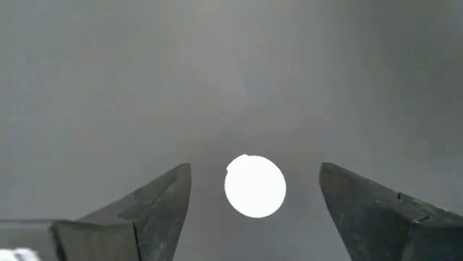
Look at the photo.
What distance is the white bottle cap seen at (x=255, y=185) from the robot's fingertips, in cm?
0.7cm
